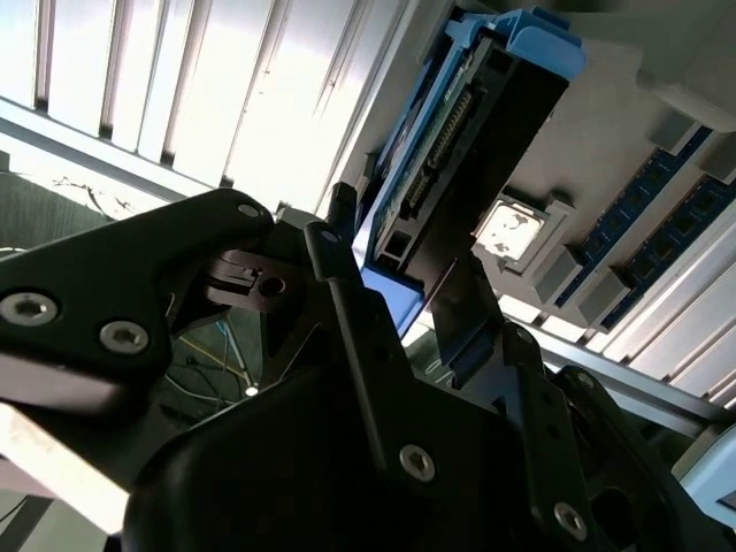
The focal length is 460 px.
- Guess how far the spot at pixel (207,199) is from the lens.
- The picture puts the spot at pixel (207,199) at a depth of 10.3 cm.
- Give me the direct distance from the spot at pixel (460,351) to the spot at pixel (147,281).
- The distance separating the spot at pixel (460,351) and the spot at pixel (147,281) is roughly 8.6 cm.
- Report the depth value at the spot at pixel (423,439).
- The spot at pixel (423,439) has a depth from the camera of 6.9 cm.
